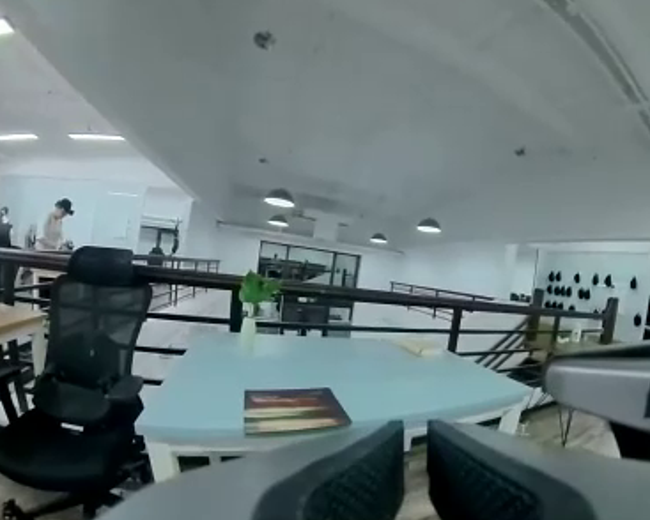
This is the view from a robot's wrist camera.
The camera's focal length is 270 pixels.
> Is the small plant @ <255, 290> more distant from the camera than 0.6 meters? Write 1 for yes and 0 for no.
1
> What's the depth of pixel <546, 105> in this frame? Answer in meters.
2.287 meters.
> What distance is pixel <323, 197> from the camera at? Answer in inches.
261.3 inches.
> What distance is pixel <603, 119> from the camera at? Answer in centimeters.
197.2 centimeters.
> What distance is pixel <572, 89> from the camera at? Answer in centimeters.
188.8 centimeters.
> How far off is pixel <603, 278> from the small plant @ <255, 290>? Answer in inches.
241.2 inches.
